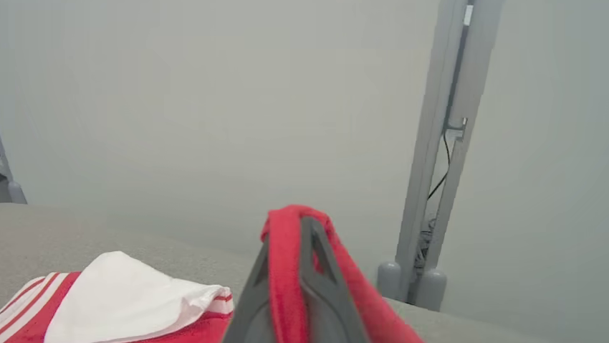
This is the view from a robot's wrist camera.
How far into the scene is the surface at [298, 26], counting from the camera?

Approximately 53.1cm.

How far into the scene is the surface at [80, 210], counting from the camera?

Approximately 79.8cm.

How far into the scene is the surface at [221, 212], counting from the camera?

Approximately 67.8cm.

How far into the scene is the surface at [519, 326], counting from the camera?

Approximately 56.5cm.

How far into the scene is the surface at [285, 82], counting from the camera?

Approximately 56.3cm.

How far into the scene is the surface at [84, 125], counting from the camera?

Approximately 71.3cm.

